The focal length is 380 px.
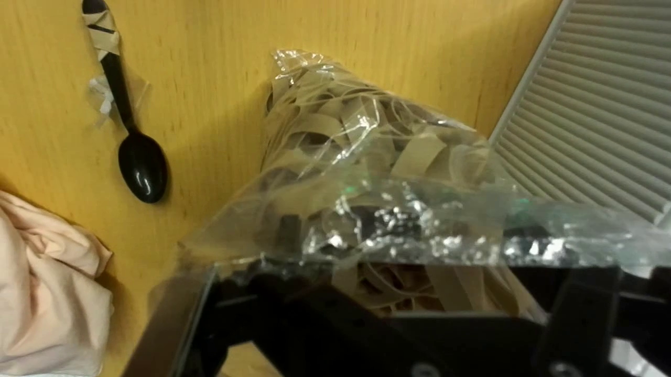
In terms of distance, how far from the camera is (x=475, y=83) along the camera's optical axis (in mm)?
298

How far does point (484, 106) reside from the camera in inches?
11.99

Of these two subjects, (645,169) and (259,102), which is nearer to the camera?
(645,169)

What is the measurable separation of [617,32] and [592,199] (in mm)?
99

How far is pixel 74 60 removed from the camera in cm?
28.7

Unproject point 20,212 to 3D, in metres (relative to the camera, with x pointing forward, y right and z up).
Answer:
(0.313, -0.255, -0.019)

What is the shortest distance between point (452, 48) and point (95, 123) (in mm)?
284

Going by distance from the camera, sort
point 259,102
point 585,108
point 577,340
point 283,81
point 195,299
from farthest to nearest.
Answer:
point 259,102 > point 283,81 > point 585,108 > point 195,299 > point 577,340

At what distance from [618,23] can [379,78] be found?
0.15 m

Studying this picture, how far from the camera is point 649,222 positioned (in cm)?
17.2

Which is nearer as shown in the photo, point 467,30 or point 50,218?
point 467,30

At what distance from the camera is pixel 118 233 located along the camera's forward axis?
351 mm

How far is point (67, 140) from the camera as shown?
1.026 ft

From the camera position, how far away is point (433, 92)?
30.1 cm

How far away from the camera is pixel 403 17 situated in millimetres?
279

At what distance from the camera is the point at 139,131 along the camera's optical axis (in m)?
0.31

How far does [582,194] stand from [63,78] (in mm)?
362

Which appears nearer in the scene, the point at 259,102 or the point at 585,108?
the point at 585,108

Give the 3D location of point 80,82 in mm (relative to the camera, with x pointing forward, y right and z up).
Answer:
(294, -194, 81)

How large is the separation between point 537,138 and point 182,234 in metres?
0.30

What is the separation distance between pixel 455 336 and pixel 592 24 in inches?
9.60

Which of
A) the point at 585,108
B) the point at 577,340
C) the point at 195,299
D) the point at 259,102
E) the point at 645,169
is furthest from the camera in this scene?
the point at 259,102

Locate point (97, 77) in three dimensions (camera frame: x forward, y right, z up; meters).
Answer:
(0.293, -0.180, 0.084)
